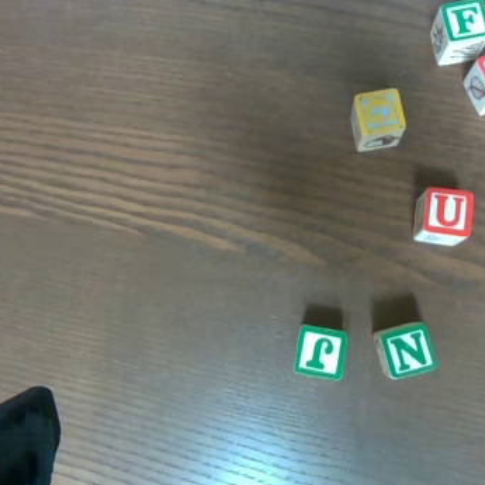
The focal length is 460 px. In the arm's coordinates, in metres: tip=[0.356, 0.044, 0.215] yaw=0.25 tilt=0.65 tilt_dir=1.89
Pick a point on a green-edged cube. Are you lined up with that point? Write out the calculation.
Green-edged cube: pixel (321, 342)
Spot straight below the gripper: (290, 365)
Error right in the image ~ 0.019 m
Error up in the image ~ 0.016 m
Image right, in the arm's axes = (cos(yaw), sin(yaw)) = (cos(0.25), sin(0.25)) = (0.969, 0.247)
Image up, in the arm's axes = (-sin(yaw), cos(yaw)) = (-0.247, 0.969)
Move = error right * image right + error up * image up = 0.019 * (0.969, 0.247) + 0.016 * (-0.247, 0.969) = (0.014, 0.020) m
Target = tip + move = (0.356, 0.044) + (0.014, 0.020) = (0.370, 0.064) m
Length of the move = sqrt(0.014**2 + 0.020**2) = 0.024 m
Lined up (within 0.02 m)? 0.024 >= 0.02, so no
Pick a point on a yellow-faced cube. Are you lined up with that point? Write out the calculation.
Yellow-faced cube: pixel (377, 111)
Spot straight below the gripper: (290, 365)
Error right in the image ~ 0.059 m
Error up in the image ~ 0.171 m
Image right, in the arm's axes = (cos(yaw), sin(yaw)) = (cos(0.25), sin(0.25)) = (0.969, 0.247)
Image up, in the arm's axes = (-sin(yaw), cos(yaw)) = (-0.247, 0.969)
Move = error right * image right + error up * image up = 0.059 * (0.969, 0.247) + 0.171 * (-0.247, 0.969) = (0.015, 0.180) m
Target = tip + move = (0.356, 0.044) + (0.015, 0.180) = (0.371, 0.224) m
Length of the move = sqrt(0.015**2 + 0.180**2) = 0.181 m
Lined up (within 0.02 m)? 0.181 >= 0.02, so no
